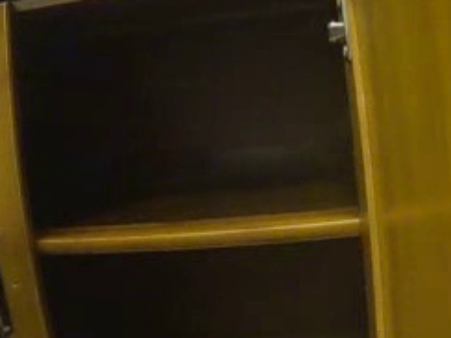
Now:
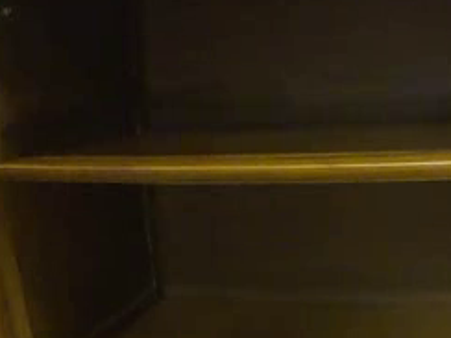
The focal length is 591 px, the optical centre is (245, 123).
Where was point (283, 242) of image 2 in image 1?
[117, 298]
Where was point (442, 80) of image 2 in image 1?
[243, 144]
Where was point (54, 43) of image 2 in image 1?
out of view
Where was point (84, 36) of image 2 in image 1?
out of view
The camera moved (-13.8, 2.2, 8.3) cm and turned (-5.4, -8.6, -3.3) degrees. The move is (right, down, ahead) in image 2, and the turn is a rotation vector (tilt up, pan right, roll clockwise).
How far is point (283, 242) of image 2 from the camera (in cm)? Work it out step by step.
Match in image 1: (117, 298)
Lens distortion: too large to triangulate
Estimated depth ≈ 85.4 cm
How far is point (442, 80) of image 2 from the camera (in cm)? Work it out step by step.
Match in image 1: (243, 144)
Lens distortion: too large to triangulate
Estimated depth ≈ 75.4 cm
